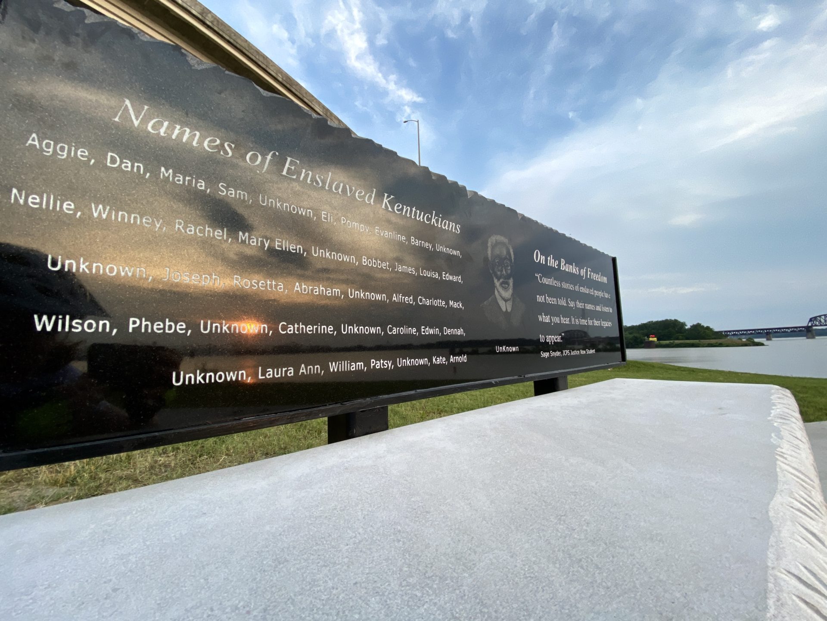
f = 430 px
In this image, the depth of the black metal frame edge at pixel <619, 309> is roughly 6.4 ft.
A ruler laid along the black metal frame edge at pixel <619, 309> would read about 1.6 ft.
